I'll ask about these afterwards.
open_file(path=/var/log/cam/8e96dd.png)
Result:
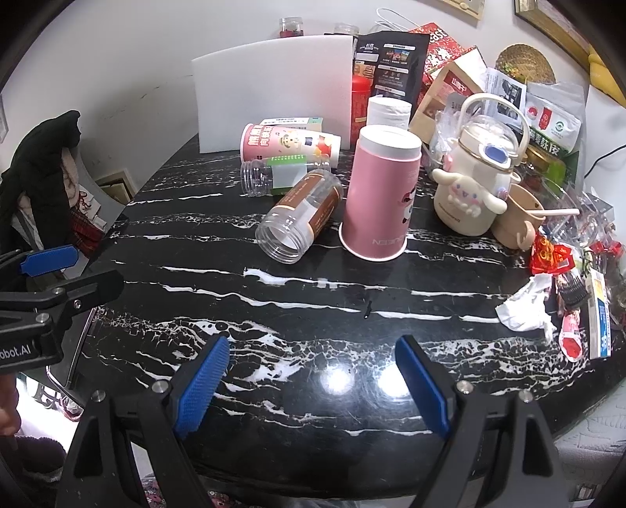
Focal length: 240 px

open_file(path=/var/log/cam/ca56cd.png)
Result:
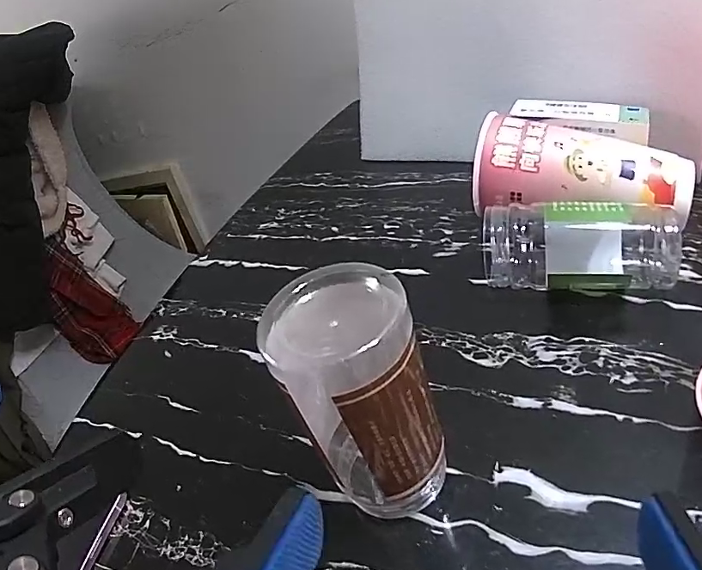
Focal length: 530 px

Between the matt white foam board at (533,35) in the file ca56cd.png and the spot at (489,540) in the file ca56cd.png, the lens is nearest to the spot at (489,540) in the file ca56cd.png.
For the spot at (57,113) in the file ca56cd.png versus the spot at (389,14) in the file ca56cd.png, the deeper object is the spot at (57,113) in the file ca56cd.png.
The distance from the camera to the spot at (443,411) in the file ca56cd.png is 29.6 cm.
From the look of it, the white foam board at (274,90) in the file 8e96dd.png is 37.5 cm from the camera.
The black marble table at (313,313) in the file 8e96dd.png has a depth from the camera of 23.9 cm.
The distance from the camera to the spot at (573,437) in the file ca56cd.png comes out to 25.7 cm.
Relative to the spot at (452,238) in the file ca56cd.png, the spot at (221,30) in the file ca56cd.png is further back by 37.9 cm.
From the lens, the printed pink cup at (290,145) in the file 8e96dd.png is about 35.4 cm away.
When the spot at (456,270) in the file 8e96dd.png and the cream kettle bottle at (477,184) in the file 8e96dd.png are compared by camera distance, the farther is the spot at (456,270) in the file 8e96dd.png.
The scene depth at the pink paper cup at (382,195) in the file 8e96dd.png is 21.4 cm.
